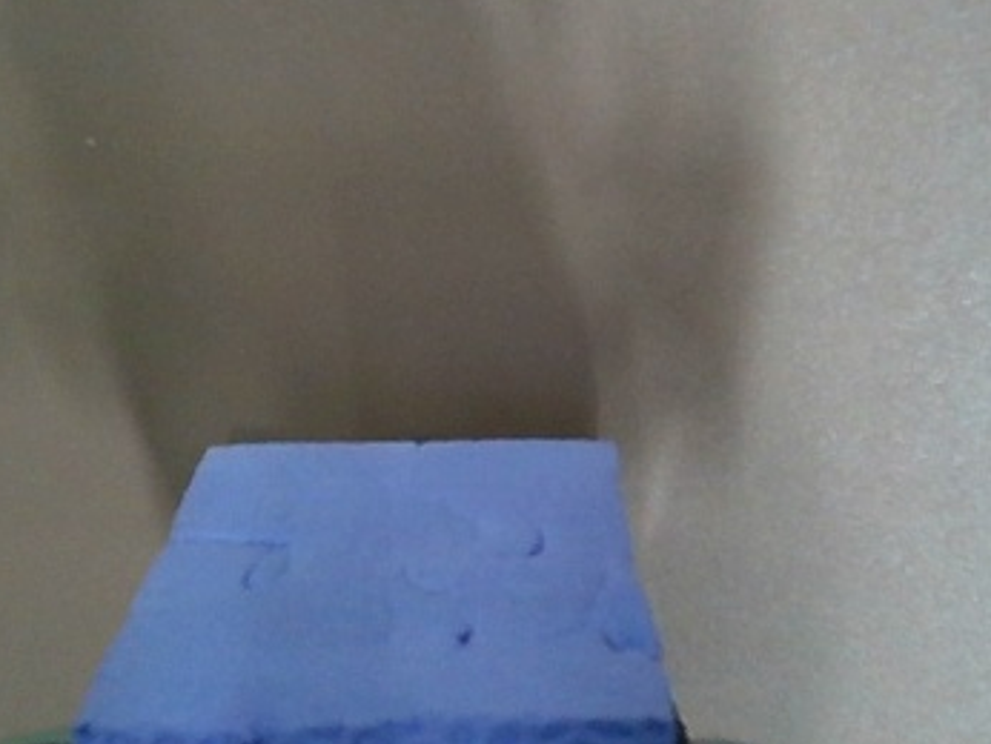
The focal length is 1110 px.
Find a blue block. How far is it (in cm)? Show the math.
Location: (376, 736)
Edges: (87, 703), (671, 703)
Size in the image = 671 - 87 = 584 px
Actual size: about 5.7 cm
Depth = focal length * actual size / size in the image = 1110 * 5.7 / 584 = 10.8 cm
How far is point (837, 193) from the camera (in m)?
0.148
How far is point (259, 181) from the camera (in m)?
0.162
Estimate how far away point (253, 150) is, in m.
0.161
